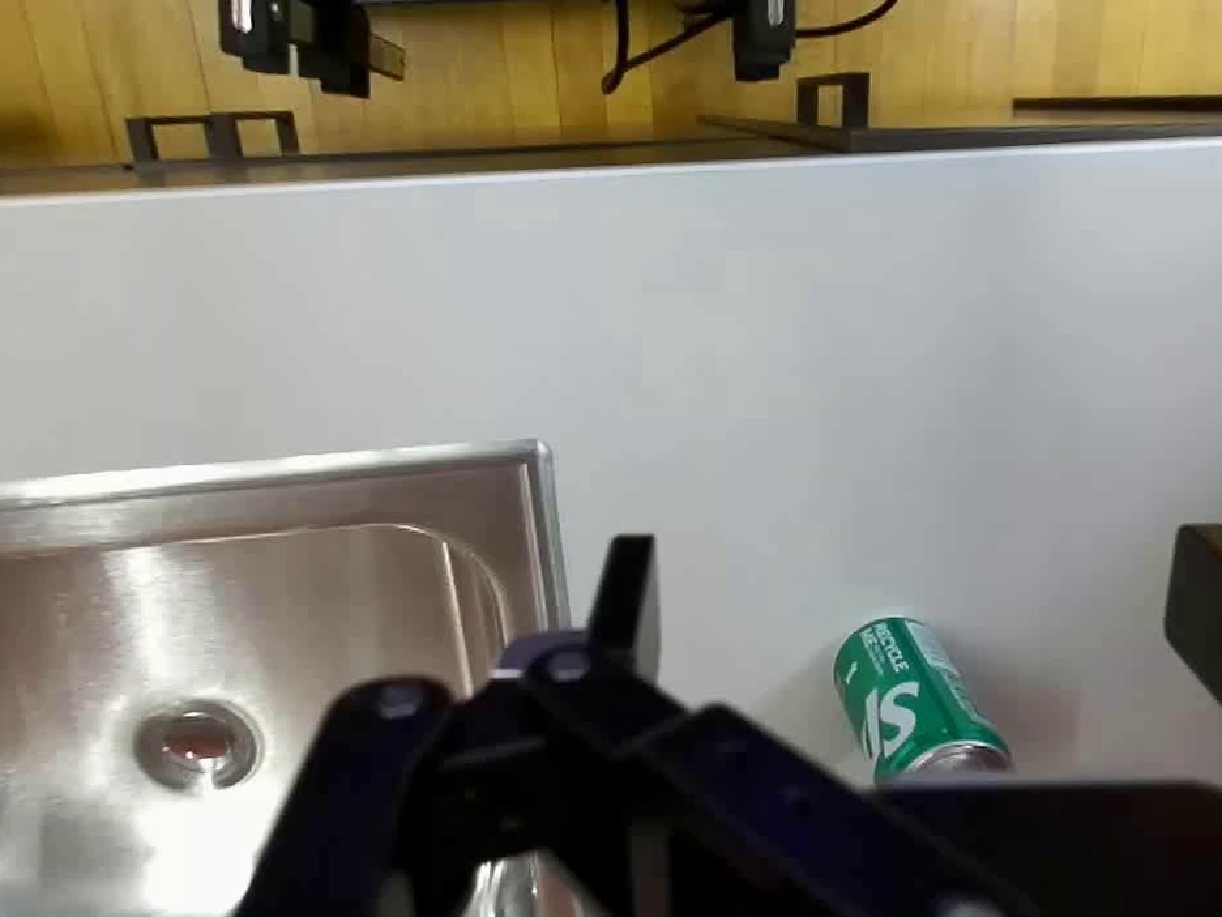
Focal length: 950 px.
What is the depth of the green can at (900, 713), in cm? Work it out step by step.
True size ≈ 5.6 cm
Edge pixels: (853, 736), (965, 683)
Apparent size = √((965 − 853)² + (736 − 683)²) = 124 px
Distance from the camera = focal length × true size ÷ apparent size = 950 × 5.6 ÷ 124 = 42.9 cm
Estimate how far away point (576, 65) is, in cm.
123.6
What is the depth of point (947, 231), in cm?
41.0
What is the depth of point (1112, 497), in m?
0.466
